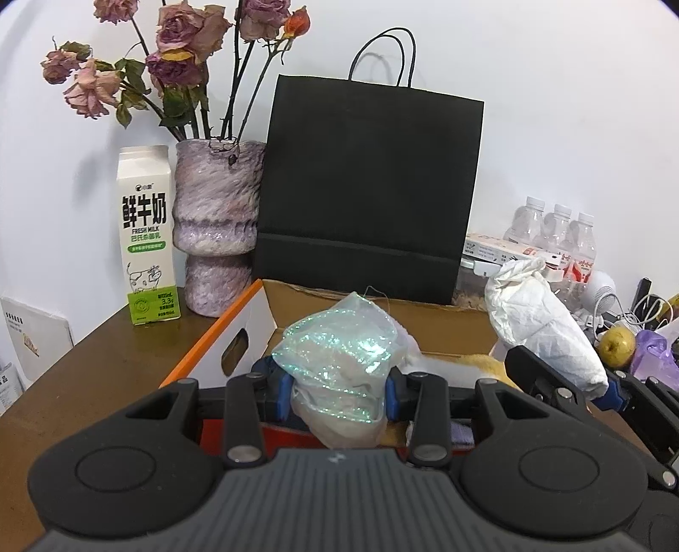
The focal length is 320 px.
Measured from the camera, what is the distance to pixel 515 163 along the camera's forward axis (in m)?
0.432

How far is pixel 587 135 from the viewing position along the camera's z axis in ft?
1.296

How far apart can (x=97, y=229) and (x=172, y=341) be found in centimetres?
36.8

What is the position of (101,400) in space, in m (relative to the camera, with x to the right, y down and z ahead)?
(-0.232, 0.115, 0.231)

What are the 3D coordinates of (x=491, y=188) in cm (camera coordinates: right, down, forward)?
(24.8, -15.3, 45.1)

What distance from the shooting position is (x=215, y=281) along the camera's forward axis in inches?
15.91

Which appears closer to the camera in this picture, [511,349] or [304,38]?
[511,349]

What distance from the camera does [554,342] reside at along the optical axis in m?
0.126

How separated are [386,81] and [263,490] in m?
0.501

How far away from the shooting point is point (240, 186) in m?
0.363

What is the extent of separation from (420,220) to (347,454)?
335 mm

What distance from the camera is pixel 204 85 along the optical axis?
0.284 meters

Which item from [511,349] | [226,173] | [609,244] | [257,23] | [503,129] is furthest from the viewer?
[609,244]

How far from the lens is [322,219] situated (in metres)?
0.370

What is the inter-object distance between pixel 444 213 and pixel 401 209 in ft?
0.171

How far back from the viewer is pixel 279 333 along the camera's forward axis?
0.395m

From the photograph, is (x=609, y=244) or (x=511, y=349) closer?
(x=511, y=349)

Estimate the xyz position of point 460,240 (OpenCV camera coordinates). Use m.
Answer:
(0.149, -0.052, 0.362)

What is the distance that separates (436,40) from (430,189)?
27.6cm

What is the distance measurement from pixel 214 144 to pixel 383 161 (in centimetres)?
20.0

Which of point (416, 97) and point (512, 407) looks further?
point (416, 97)

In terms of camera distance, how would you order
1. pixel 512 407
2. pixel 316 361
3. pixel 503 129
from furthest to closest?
pixel 503 129 > pixel 316 361 > pixel 512 407

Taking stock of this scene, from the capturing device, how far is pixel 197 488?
0.045 meters
